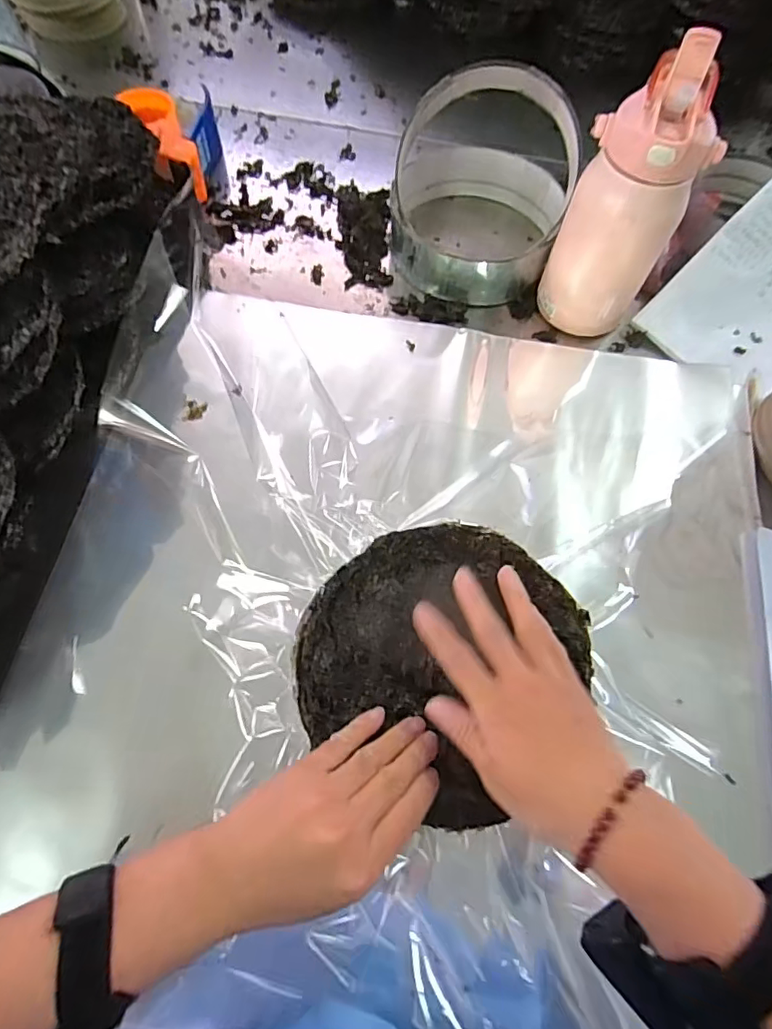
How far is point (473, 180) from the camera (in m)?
0.51
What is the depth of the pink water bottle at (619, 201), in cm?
50.5
